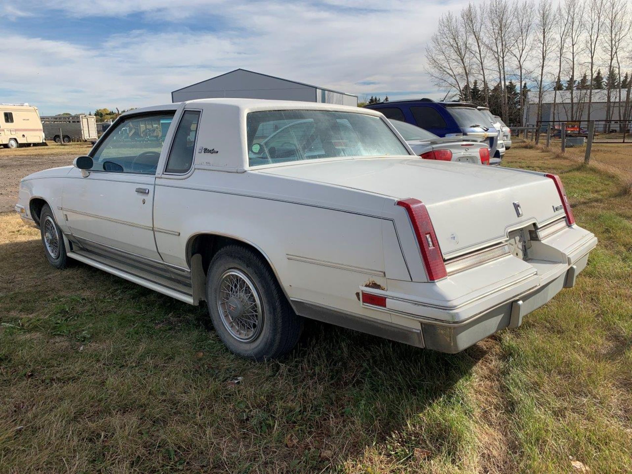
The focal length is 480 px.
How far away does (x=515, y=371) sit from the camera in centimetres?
286

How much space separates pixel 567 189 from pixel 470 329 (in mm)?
8179

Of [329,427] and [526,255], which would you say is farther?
[526,255]

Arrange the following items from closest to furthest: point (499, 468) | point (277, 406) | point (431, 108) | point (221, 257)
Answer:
point (499, 468) < point (277, 406) < point (221, 257) < point (431, 108)

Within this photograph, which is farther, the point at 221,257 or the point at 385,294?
the point at 221,257

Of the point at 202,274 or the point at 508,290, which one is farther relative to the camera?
the point at 202,274

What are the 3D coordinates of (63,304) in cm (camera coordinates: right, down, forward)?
(-210, 56, 401)

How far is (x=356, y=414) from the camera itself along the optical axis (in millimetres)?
2498

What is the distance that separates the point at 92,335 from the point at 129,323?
28 centimetres

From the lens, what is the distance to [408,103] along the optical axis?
1005 centimetres

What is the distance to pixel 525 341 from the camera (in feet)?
10.5

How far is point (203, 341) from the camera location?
3391mm

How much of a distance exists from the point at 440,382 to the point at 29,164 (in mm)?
20565

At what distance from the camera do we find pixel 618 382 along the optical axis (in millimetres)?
2762

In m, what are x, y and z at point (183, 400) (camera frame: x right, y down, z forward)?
(-0.73, 0.90, 2.65)

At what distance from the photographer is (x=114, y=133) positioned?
421 centimetres

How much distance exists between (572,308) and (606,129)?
46.4 meters

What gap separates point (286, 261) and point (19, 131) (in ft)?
114

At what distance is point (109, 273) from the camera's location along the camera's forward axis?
4535mm

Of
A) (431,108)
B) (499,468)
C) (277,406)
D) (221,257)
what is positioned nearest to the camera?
(499,468)

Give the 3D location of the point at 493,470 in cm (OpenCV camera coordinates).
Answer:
(78, 104, 214)

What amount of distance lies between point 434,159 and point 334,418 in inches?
172

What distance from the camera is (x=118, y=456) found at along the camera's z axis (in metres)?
2.24
